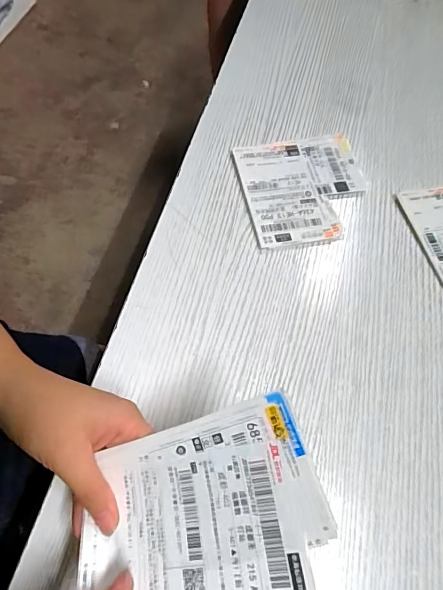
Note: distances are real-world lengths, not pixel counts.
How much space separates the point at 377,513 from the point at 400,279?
21.1 cm

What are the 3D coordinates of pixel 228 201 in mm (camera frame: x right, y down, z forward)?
(7, -97, 430)

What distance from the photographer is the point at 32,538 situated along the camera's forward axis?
0.893 feet

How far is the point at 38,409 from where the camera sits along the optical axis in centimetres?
23.1

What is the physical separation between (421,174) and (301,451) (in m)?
0.370

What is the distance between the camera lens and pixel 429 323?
386 millimetres

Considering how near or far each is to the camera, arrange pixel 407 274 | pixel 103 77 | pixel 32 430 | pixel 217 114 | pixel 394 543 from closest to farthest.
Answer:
1. pixel 32 430
2. pixel 394 543
3. pixel 407 274
4. pixel 217 114
5. pixel 103 77

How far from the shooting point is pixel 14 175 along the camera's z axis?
4.028 feet

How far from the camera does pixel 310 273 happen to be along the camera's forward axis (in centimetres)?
40.0

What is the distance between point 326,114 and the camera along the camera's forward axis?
512 millimetres

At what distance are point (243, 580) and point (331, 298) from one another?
249 mm

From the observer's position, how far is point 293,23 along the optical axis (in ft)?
1.923

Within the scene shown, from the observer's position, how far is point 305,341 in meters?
0.363

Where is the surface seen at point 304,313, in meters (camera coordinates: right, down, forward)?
(0.075, 0.017, 0.379)

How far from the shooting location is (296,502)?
21.7 centimetres

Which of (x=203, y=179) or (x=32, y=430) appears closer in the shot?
(x=32, y=430)

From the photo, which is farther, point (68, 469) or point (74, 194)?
point (74, 194)

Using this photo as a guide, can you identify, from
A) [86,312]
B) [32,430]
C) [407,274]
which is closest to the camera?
[32,430]

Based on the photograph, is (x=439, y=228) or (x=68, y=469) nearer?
(x=68, y=469)

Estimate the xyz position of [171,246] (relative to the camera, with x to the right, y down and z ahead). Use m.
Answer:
(-0.050, -0.047, 0.400)

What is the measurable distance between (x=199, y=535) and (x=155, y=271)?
0.231 m

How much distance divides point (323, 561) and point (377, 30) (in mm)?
649

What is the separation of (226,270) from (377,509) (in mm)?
232
